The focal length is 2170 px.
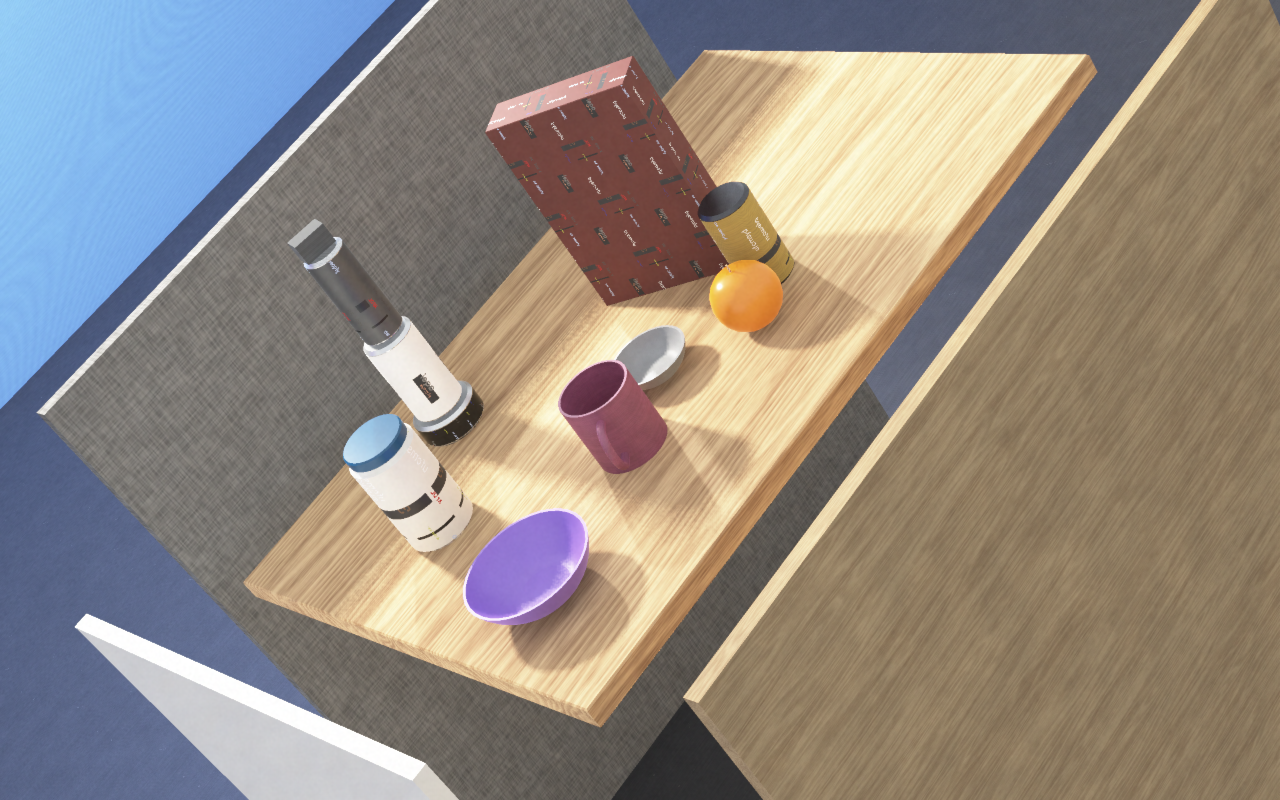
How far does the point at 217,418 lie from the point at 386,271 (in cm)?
30.7

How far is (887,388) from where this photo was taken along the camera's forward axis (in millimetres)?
3603

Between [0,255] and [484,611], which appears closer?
[484,611]

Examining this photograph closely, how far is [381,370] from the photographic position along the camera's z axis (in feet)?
8.41

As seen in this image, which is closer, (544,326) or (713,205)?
(713,205)

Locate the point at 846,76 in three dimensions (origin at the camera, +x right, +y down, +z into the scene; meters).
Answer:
(0.263, -0.412, 2.761)

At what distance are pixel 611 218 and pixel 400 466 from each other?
0.40 meters

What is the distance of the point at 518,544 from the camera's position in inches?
92.62

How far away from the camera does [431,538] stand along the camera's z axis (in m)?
2.45

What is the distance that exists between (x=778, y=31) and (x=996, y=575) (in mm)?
2745

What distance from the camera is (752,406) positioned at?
7.743 ft

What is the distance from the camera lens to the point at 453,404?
2.60 metres

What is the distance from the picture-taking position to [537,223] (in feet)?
9.87

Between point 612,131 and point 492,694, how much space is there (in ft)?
3.13

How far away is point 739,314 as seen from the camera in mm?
2415

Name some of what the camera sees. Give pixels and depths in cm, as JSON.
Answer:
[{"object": "box", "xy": [612, 179], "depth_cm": 251.5}, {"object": "jar", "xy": [407, 483], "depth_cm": 240.8}]

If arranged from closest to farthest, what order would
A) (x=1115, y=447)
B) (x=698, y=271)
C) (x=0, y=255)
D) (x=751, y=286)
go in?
(x=1115, y=447) < (x=751, y=286) < (x=698, y=271) < (x=0, y=255)

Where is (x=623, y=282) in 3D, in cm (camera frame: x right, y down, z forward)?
(-2.0, -14.2, 262.6)
